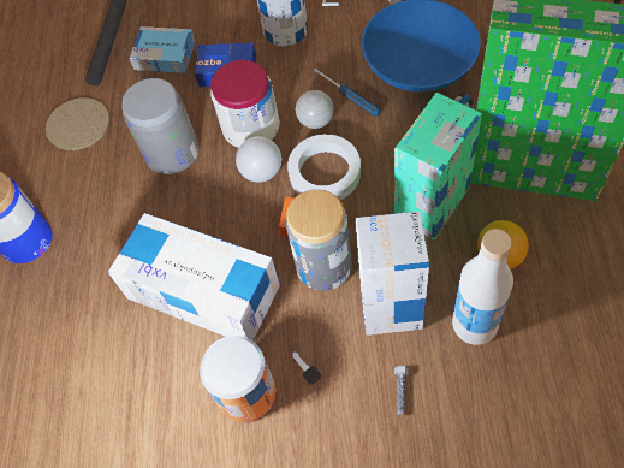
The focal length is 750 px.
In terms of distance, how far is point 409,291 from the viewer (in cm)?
87.8

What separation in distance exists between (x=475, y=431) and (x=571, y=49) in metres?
0.466

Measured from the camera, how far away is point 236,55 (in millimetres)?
1197

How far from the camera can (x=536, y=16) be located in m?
0.808

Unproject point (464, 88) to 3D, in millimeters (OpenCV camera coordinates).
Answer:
(242, -231, 1170)

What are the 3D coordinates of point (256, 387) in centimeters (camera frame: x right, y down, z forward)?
(-6.2, 17.4, 87.0)

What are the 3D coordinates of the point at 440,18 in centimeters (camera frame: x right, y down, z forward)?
(21.1, -35.4, 120.6)

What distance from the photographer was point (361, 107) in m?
1.161

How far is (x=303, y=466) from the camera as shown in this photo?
36.33 inches

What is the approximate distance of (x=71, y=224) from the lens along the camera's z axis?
111.3 cm

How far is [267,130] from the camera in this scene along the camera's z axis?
1122 mm

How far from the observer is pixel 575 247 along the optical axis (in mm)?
1024

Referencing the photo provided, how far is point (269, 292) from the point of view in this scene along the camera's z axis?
1004 mm

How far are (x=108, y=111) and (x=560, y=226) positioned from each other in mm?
719
